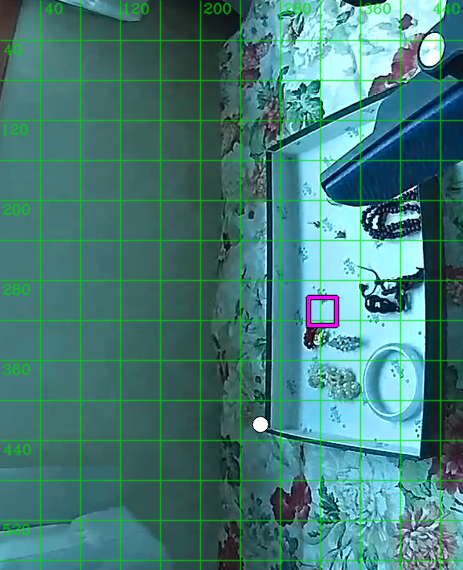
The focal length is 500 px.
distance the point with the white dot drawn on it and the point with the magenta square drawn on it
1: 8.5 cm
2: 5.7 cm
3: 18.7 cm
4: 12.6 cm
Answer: 3
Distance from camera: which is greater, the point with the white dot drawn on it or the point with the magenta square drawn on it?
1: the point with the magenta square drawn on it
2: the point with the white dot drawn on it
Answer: 2
